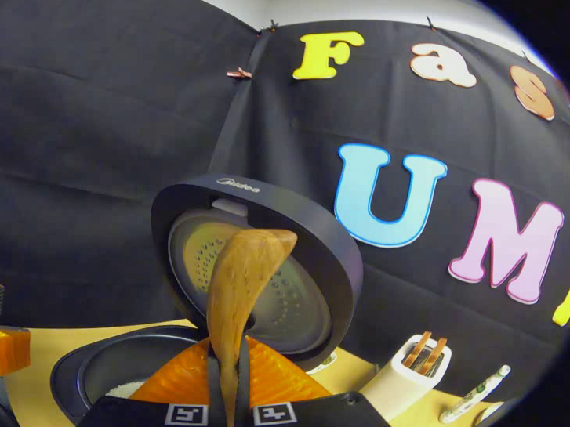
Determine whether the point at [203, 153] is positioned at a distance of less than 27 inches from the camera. No.
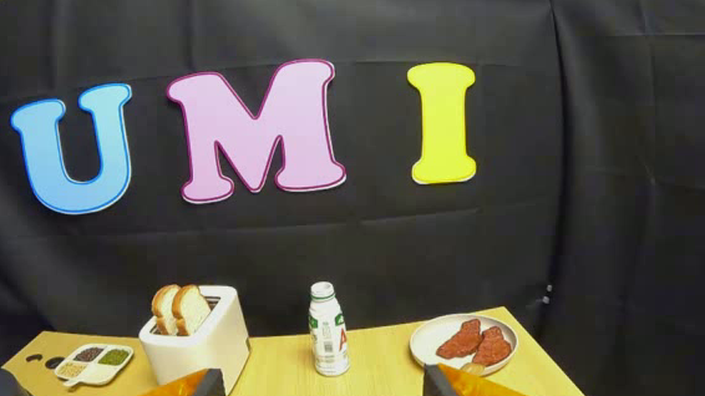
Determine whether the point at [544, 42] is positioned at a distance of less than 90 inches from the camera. Yes.
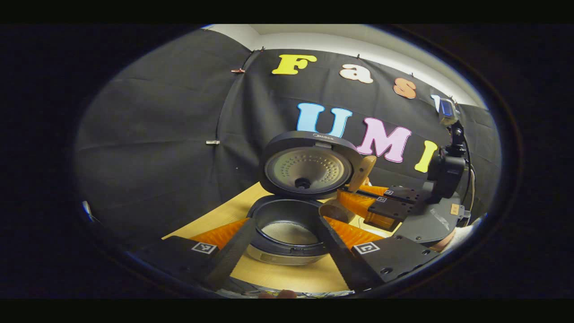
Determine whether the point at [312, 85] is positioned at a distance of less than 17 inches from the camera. No.
